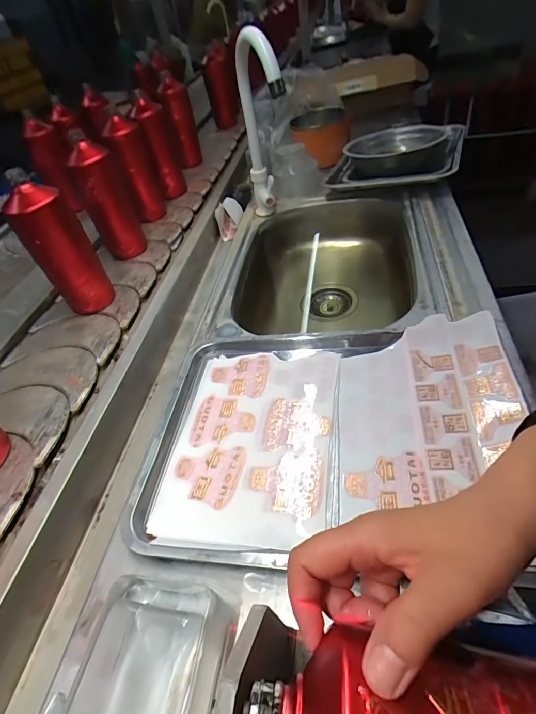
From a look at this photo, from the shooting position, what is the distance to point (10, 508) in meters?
0.399

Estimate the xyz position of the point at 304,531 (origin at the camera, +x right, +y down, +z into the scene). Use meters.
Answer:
(0.033, 0.157, 0.349)

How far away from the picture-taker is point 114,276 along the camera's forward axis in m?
0.719

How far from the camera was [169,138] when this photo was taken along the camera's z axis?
3.184ft

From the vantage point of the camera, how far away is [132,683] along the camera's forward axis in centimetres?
26.3

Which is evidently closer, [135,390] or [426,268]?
[135,390]

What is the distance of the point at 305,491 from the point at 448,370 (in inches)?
8.52

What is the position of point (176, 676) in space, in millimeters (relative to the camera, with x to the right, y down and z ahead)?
(-62, 216, 261)

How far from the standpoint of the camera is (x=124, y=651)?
27.8cm

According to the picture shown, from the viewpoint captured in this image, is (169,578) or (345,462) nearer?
(169,578)

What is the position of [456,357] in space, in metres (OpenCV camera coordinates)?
(0.221, 0.000, 0.454)

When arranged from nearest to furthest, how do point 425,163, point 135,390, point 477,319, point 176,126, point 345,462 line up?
point 345,462 < point 477,319 < point 135,390 < point 425,163 < point 176,126

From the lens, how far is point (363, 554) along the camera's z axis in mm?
207

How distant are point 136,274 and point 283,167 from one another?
442 mm

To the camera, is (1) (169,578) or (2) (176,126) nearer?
(1) (169,578)

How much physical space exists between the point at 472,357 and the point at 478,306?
0.115 metres

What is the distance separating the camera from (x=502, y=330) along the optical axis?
0.473m

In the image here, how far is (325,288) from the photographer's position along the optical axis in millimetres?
752

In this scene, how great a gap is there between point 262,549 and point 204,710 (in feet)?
0.366

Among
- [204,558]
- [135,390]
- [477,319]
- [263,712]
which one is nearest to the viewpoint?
[263,712]

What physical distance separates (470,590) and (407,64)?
1.476 metres

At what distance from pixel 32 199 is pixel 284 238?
53.2 cm

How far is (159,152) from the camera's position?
899 mm
